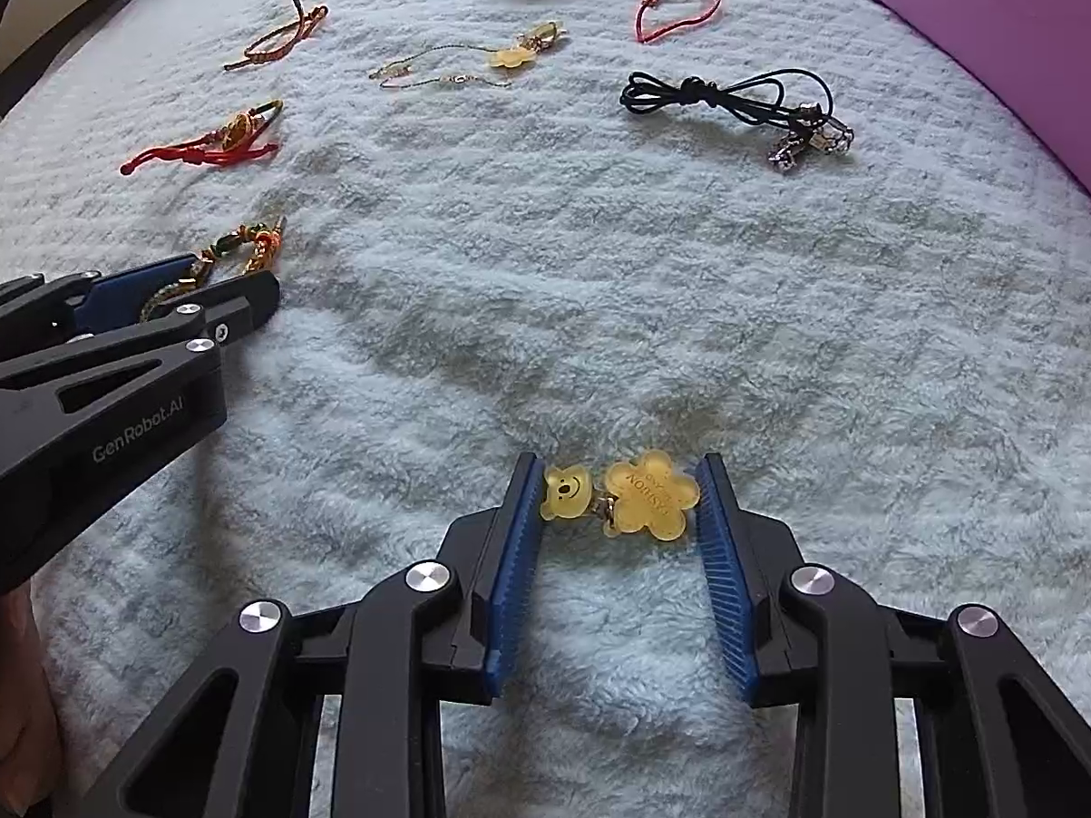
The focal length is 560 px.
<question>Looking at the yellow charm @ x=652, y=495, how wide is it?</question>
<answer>approximately 1.8 centimetres</answer>
